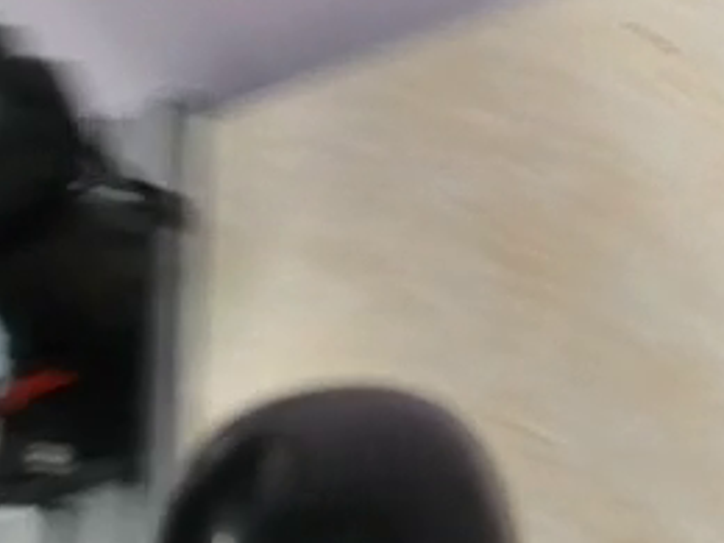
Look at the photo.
### closer one? the spot at <460, 107> / the spot at <497, 332>
Answer in a sentence.
Comparing the spot at <460, 107> and the spot at <497, 332>, the smaller distance from the camera belongs to the spot at <497, 332>.

### The spot at <18, 488> to the spot at <452, 402>, how far in mm? Answer in a sentence.
A string stretched from the spot at <18, 488> to the spot at <452, 402> would measure 167 millimeters.

### How far are the spot at <460, 107> and the spot at <497, 332> from each other in mm? Answer in a sentence.
As the crow flies, the spot at <460, 107> to the spot at <497, 332> is 171 millimeters.

### For this image, determine the depth of the spot at <235, 363>. [mm] Answer in a sentence.
The camera is separated from the spot at <235, 363> by 547 millimeters.

### Find the distance between the spot at <655, 382> and the spot at <686, 126>. [mm] Answer in a sentence.
The real-world distance between the spot at <655, 382> and the spot at <686, 126> is approximately 150 millimeters.

### From this vantage point, how far off is the spot at <686, 126> in mm? Answer in a sentence.
The distance from the camera to the spot at <686, 126> is 562 millimeters.

### Under 300 millimeters from the camera, the spot at <452, 402>? Write 1 for yes and 0 for no.
0

### which one closer to camera, the spot at <18, 488> or the spot at <655, 382>? Answer in a sentence.
Between the spot at <18, 488> and the spot at <655, 382>, the one closer to the camera is the spot at <655, 382>.

